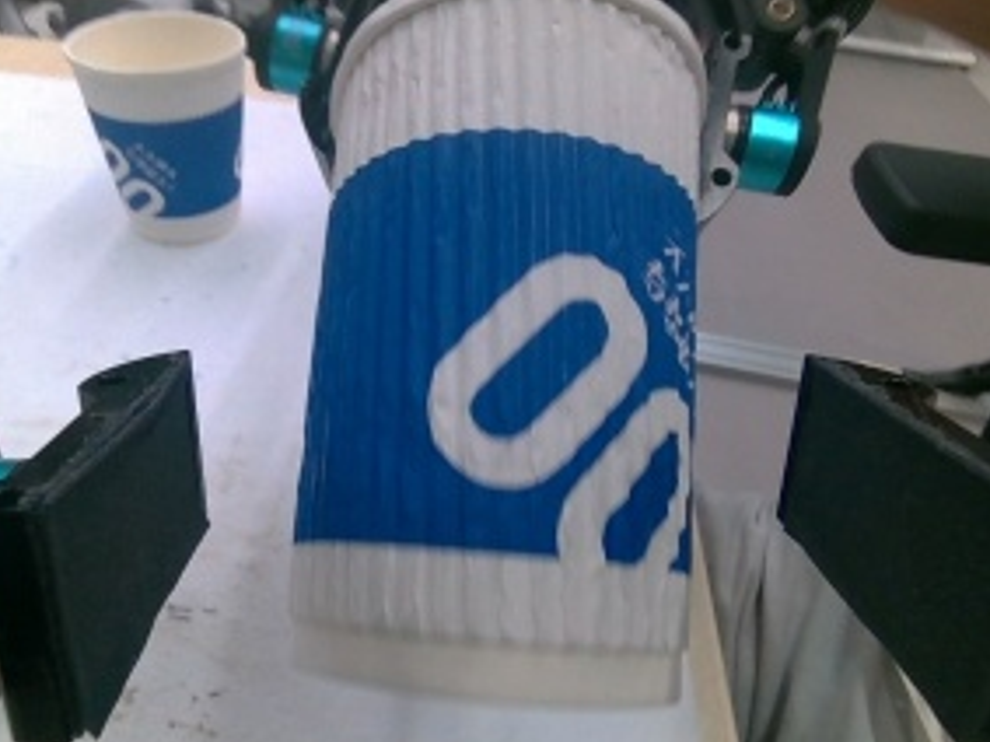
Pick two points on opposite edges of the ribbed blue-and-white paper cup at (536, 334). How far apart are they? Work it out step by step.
Real size ~ 4.6 cm
Opposite edges: (320, 320), (690, 344)
Apparent size = sqrt((690 - 320)**2 + (344 - 320)**2) = 371 px
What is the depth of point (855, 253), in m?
1.630
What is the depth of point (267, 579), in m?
0.252
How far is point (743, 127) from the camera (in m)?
0.143
